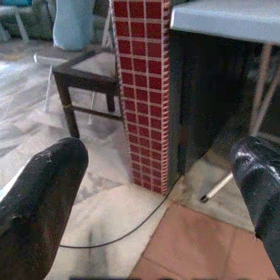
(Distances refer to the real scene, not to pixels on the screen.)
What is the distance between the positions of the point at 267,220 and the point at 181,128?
0.79 m

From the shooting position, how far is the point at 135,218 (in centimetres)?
91.9

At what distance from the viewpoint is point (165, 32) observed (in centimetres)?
58.9

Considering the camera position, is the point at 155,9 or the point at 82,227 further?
the point at 82,227

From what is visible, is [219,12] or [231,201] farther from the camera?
[231,201]

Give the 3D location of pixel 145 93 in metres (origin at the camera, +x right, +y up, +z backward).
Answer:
(0.018, 0.142, -0.725)

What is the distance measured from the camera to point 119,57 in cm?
70.4

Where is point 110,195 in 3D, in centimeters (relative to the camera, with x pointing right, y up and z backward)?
(-12.4, -23.4, -100.2)

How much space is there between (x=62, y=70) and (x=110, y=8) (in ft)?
1.69

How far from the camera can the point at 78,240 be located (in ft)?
2.80

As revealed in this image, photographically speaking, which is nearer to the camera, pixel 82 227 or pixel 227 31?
pixel 227 31

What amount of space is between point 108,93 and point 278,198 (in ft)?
3.11

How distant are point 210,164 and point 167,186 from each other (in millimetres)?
309

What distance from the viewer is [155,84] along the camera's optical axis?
689mm

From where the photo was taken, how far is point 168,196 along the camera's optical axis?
3.279 feet

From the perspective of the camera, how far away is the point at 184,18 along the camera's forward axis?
1.791 ft

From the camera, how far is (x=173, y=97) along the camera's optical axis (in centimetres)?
73.0
